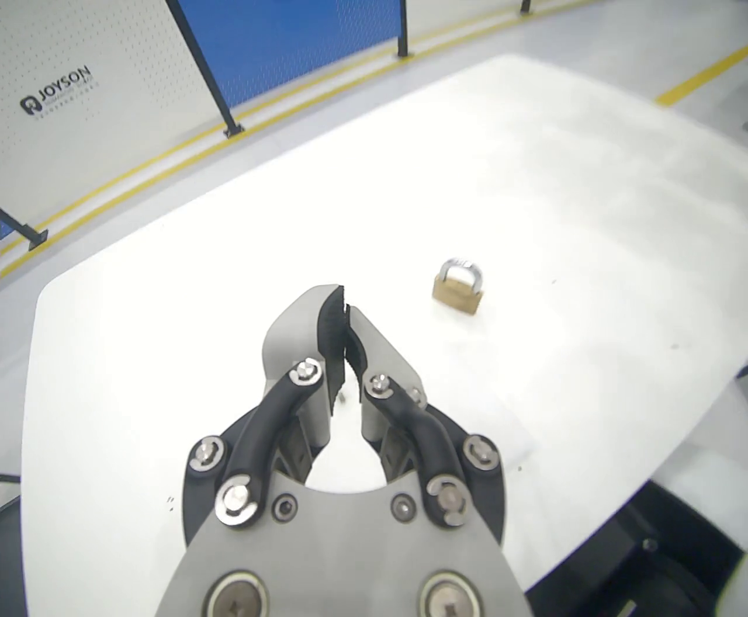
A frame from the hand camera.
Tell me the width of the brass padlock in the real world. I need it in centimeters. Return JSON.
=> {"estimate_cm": 4.2}
